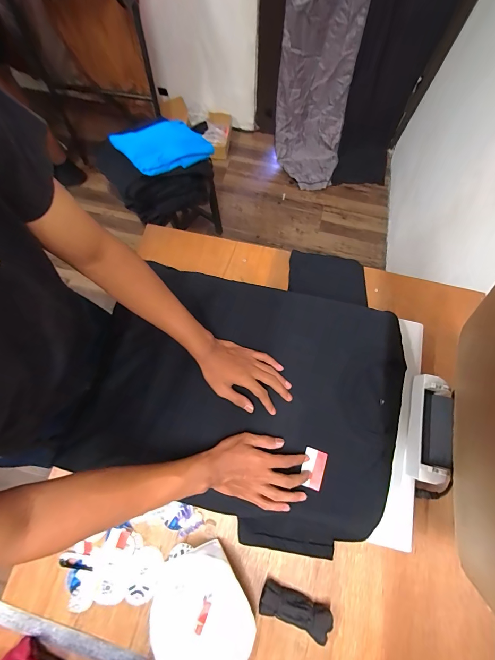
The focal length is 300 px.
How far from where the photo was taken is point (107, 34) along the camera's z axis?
4.078 ft

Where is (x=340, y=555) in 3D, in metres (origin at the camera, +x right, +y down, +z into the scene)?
(0.178, 0.424, 0.588)

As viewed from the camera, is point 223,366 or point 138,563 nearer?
point 223,366

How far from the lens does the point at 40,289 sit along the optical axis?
14.16 inches

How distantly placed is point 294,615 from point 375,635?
158 millimetres

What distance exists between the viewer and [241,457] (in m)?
0.511

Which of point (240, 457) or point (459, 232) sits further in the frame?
point (459, 232)

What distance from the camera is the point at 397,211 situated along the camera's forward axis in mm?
1716

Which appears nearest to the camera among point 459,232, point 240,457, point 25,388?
point 25,388

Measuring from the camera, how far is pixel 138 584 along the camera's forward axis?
59.0 cm

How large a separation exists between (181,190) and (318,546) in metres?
1.040

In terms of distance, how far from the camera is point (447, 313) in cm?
70.7

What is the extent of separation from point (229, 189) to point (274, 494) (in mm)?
1715

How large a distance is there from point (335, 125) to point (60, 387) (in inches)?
76.56

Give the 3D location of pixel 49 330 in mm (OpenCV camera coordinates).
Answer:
(-261, -2, 405)

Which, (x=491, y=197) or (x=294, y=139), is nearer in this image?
(x=491, y=197)

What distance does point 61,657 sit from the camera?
0.565 metres

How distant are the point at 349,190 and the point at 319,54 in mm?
702

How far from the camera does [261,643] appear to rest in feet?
1.834

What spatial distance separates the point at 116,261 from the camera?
426 millimetres

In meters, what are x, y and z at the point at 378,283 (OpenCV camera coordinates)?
(0.344, -0.125, 0.765)

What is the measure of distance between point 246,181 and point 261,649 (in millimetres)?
1935

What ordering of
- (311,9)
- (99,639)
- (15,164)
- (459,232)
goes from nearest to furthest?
(15,164), (99,639), (311,9), (459,232)
